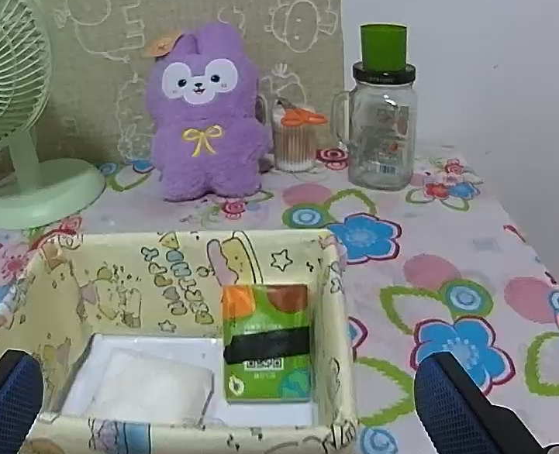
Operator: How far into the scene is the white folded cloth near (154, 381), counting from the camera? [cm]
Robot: Roughly 27.8 cm from the viewpoint.
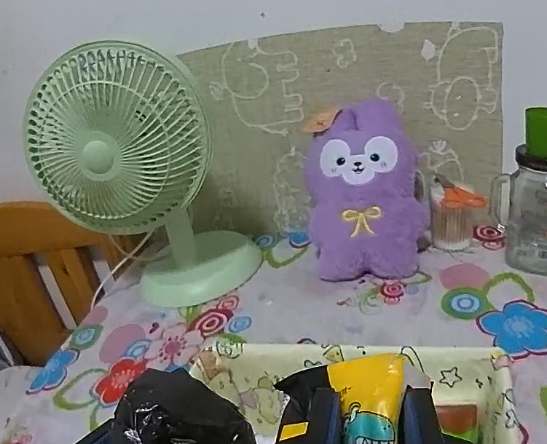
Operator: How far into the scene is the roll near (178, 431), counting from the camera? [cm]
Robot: Roughly 11.6 cm from the viewpoint.
